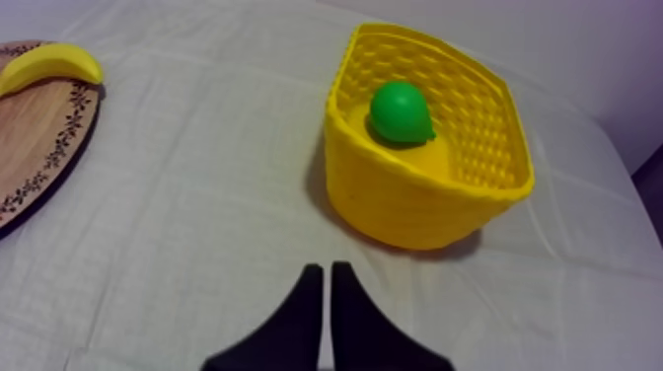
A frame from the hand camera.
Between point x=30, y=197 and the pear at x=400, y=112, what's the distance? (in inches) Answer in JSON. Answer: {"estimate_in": 13.8}
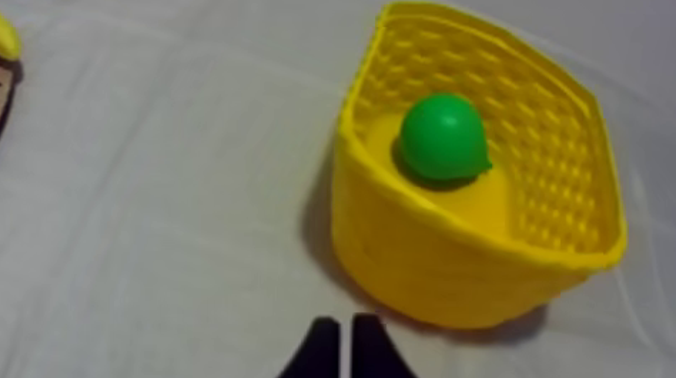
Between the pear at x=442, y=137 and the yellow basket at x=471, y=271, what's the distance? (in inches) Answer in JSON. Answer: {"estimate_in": 5.5}
